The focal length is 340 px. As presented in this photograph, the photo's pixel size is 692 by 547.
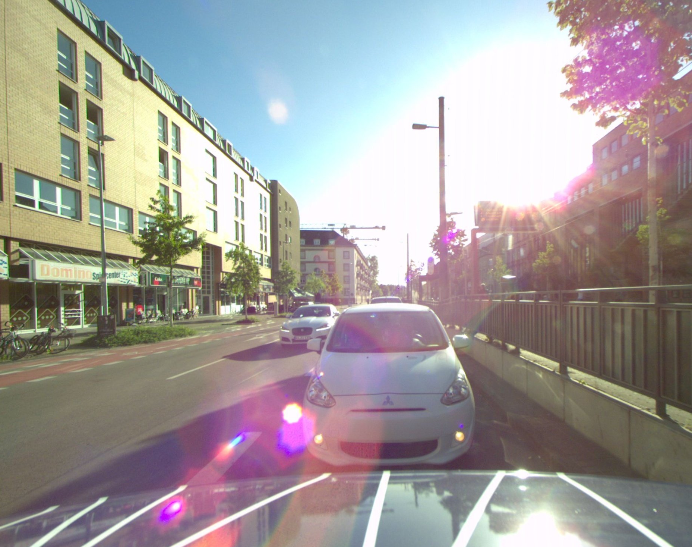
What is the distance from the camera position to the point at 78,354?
44.9 ft

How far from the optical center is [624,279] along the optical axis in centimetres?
3652

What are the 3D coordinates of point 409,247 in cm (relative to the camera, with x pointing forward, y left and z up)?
(4375, -858, 322)

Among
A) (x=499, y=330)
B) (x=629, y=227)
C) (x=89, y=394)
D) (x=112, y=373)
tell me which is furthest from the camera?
(x=629, y=227)

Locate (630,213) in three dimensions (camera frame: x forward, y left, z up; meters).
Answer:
(36.46, -33.37, 6.97)

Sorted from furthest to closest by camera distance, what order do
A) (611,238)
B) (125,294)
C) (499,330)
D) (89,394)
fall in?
(611,238) → (125,294) → (89,394) → (499,330)

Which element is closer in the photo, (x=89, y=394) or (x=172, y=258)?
(x=89, y=394)

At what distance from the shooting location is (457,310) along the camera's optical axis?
9.51 metres

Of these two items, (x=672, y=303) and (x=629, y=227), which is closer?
(x=672, y=303)

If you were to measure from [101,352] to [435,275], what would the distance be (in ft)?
59.6

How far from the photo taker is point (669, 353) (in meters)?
2.08

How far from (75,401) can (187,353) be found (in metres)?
5.87

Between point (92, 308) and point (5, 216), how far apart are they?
7053 mm

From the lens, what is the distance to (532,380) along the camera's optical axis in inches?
160

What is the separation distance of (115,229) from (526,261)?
208 feet

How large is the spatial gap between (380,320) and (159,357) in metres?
10.5

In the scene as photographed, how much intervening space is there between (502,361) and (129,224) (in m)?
26.8

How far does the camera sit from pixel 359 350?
4.77m

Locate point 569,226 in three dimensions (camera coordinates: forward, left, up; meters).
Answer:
(48.36, -34.23, 7.15)

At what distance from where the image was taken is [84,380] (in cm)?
871

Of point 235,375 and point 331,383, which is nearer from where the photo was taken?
point 331,383

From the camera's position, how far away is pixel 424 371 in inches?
130

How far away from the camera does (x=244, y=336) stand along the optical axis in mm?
18048
